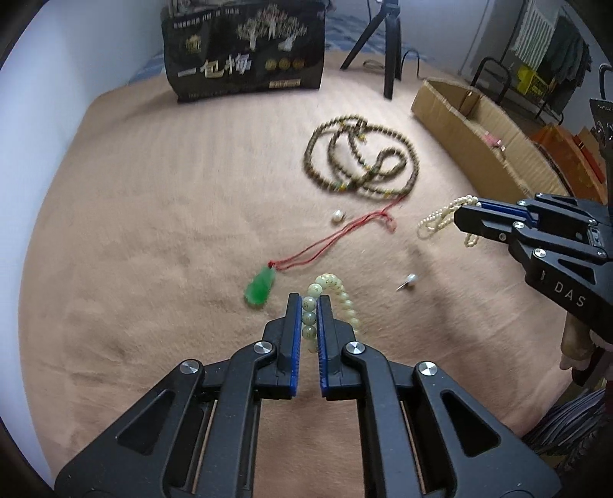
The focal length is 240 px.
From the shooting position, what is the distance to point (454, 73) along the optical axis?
4.496 feet

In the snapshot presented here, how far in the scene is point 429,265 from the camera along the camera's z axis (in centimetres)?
18.3

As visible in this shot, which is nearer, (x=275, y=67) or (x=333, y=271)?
(x=333, y=271)

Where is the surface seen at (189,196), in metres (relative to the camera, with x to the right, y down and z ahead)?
(-0.110, -0.042, 0.199)

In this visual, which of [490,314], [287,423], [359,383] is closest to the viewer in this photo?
[359,383]

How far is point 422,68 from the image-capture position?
441 mm

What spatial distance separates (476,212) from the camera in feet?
0.395

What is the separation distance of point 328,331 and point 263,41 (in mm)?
350

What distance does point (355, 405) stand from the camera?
133mm

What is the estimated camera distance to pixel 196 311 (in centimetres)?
15.4

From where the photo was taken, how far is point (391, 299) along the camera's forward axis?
16.8cm

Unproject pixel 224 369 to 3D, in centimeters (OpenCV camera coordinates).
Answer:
(-2.7, 4.2, 6.6)

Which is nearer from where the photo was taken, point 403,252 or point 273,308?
point 273,308

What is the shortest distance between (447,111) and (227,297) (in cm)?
31.0

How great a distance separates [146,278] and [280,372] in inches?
6.16

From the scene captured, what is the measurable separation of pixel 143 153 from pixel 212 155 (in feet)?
0.336

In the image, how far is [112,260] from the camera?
162mm

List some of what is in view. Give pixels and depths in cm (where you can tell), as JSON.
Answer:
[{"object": "pale green bead bracelet", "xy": [341, 293]}, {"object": "red cord", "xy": [337, 238]}, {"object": "green pendant", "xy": [260, 287], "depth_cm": 16.6}]
